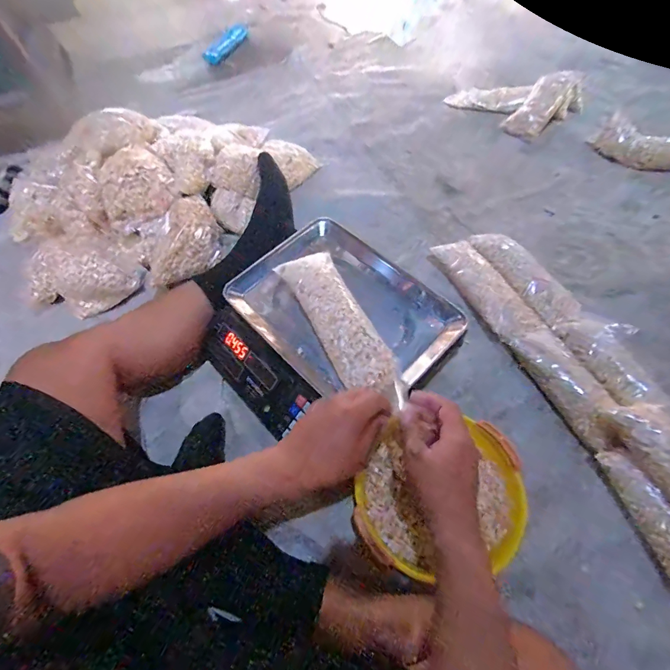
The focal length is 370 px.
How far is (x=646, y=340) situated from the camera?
0.644 meters

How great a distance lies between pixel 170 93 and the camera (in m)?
1.058

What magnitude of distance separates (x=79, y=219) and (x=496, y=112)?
100.8 centimetres

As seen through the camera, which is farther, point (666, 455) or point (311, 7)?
point (311, 7)

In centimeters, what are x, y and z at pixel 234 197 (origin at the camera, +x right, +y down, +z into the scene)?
(-21.0, -28.6, 77.1)

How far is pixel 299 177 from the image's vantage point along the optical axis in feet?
2.836

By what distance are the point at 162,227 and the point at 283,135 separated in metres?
0.474

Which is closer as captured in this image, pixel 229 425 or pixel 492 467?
pixel 492 467

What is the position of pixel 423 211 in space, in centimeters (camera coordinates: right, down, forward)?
(20.2, -28.3, 84.3)

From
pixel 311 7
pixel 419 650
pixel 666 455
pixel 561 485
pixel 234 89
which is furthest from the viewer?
pixel 311 7

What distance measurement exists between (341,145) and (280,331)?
63.8 cm

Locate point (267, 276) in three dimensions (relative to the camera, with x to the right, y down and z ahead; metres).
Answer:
(-0.112, -0.098, 0.616)

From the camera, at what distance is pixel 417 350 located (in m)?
0.541

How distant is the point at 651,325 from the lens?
65.8 cm

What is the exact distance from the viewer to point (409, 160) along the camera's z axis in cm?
91.6

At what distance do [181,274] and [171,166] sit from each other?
241 mm

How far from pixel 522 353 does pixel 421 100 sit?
0.785 meters

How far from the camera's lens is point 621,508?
1.695 ft

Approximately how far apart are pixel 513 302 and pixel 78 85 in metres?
1.586

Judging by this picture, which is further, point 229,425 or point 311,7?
point 311,7

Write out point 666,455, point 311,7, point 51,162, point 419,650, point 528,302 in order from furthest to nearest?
point 311,7 → point 51,162 → point 528,302 → point 666,455 → point 419,650

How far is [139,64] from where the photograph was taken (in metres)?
1.252

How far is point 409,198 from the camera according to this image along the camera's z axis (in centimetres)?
85.9
